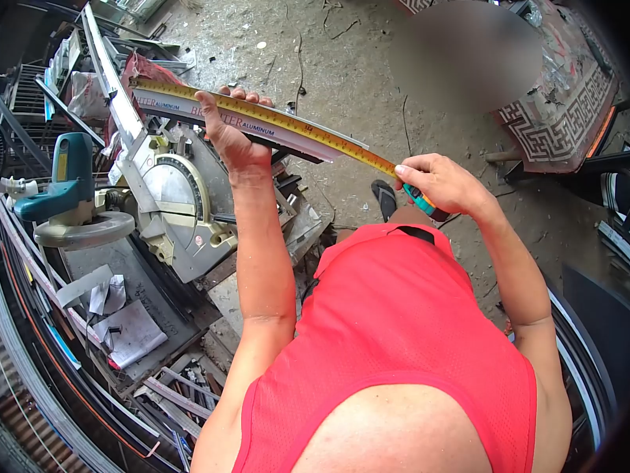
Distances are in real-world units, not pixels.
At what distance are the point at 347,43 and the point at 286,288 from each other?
4.764 ft

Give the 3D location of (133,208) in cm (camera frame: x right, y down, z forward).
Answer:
(-56.9, -9.0, 59.9)

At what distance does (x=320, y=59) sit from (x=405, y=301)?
1.440 meters

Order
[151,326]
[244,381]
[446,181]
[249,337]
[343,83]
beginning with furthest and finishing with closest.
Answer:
[343,83] → [151,326] → [249,337] → [446,181] → [244,381]

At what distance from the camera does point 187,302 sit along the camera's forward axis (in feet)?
2.269

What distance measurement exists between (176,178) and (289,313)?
1.606ft

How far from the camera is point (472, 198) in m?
0.240

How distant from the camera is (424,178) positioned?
274 mm

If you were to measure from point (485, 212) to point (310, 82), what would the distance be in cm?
131.8

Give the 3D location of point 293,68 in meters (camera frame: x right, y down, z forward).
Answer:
(-0.108, -1.021, 1.201)

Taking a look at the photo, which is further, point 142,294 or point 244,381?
point 142,294

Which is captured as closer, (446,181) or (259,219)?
(446,181)

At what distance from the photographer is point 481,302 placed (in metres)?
1.325

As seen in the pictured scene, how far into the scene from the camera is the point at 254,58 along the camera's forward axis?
1.210m

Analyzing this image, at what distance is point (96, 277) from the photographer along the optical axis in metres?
0.477

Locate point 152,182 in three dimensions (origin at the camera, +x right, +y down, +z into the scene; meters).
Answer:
(-0.486, -0.165, 0.590)

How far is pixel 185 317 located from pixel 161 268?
185mm

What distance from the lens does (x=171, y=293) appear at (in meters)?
0.685

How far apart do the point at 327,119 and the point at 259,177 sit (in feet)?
3.612

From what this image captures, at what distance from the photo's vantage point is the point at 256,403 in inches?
6.68

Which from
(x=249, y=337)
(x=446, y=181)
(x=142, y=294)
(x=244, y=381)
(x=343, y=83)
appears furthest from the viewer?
(x=343, y=83)

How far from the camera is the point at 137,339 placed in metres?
0.519
